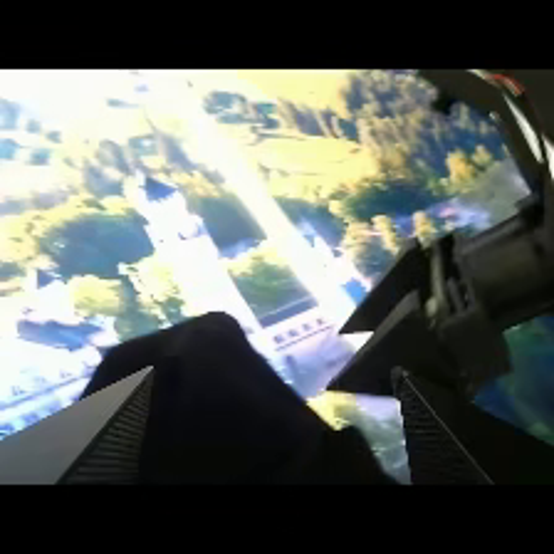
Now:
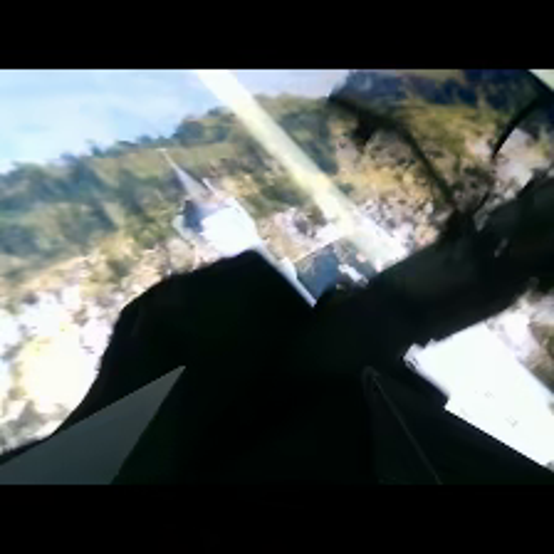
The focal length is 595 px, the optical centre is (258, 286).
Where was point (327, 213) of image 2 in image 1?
[266, 223]
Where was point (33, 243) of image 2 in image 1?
out of view
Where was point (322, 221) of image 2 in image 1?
[260, 231]
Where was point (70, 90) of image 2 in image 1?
out of view
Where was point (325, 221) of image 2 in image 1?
[262, 231]
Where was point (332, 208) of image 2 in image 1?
[271, 219]
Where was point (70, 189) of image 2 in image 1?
out of view
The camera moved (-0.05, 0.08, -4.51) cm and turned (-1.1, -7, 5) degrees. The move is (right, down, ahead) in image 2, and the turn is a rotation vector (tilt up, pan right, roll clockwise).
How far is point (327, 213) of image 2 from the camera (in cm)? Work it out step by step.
In image 1: (266, 223)
Lens distortion: small
With the camera's turn undone = (266, 223) rotated by (1.1, 7, -5) degrees = (333, 207)
Shift in x = 333 − 327 = 6 px, too small to triangulate
Estimated depth ≈ 56.2 cm
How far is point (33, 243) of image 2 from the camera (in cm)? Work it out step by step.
In image 1: out of view, so can't triangulate
Estimated depth ≈ 48.3 cm
